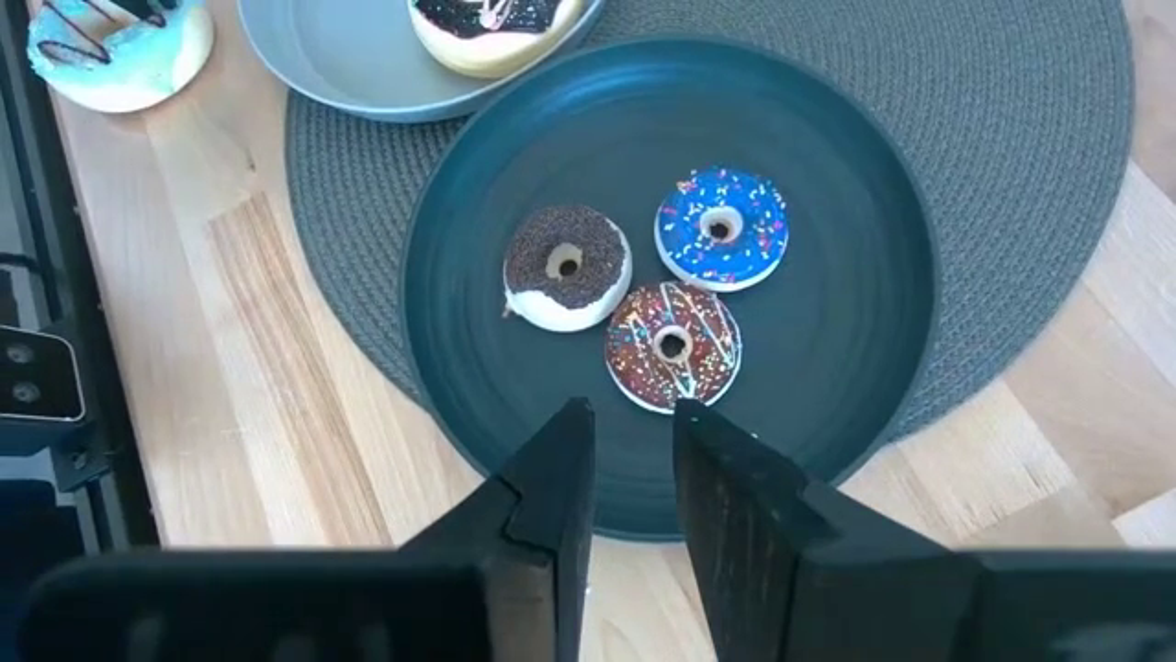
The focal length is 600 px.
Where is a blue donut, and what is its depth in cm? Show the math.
Pixel: (721, 230)
Edges: (659, 213), (785, 245)
Size in the image = √((785 − 659)² + (245 − 213)²) = 130 px
Actual size ≈ 4.8 cm
Distance = focal length × actual size ÷ size in the image = 600 × 4.8 ÷ 130 = 22.2 cm
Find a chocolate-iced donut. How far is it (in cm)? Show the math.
Pixel: (675, 342)
Edges: (607, 348), (741, 348)
Size in the image = 741 − 607 = 134 px
Actual size ≈ 4.8 cm
Distance = focal length × actual size ÷ size in the image = 600 × 4.8 ÷ 134 = 21.5 cm
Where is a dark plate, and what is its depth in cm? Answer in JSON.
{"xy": [647, 109], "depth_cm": 24.9}
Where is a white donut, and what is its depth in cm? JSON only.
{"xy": [116, 61], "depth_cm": 28.9}
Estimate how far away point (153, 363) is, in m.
0.272
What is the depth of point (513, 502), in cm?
6.7
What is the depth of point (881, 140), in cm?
21.8
